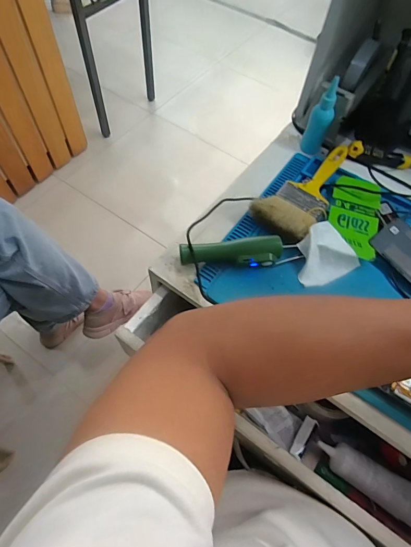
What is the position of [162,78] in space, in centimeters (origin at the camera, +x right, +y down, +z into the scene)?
(-24.2, -109.9, 190.5)

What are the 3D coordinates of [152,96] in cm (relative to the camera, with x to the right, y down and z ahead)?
(-28.4, -93.9, 179.7)

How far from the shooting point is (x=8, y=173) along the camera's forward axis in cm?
131.5

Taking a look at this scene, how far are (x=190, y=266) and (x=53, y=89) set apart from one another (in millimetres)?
1228

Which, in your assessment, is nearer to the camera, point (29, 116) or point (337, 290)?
point (337, 290)

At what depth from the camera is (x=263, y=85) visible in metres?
1.908

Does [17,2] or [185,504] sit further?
[17,2]

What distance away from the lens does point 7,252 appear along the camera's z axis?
675mm

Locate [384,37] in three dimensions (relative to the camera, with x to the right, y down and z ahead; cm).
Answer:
(32.0, -42.3, 60.7)

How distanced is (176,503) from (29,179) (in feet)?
4.975

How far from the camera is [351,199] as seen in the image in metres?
0.522

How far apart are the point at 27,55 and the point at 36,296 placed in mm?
905

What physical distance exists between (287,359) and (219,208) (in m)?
0.288

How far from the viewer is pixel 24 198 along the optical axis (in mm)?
1437

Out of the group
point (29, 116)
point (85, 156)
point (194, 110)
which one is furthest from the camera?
point (194, 110)

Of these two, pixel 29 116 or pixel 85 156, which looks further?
pixel 85 156

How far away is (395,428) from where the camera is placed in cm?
37.7

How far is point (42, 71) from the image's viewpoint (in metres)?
1.221

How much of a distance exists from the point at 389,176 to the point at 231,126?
4.540ft

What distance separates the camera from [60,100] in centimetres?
134.6

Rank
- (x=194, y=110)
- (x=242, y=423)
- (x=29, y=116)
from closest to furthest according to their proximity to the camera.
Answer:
(x=242, y=423), (x=29, y=116), (x=194, y=110)

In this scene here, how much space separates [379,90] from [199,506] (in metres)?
0.648

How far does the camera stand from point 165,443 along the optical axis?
199 millimetres
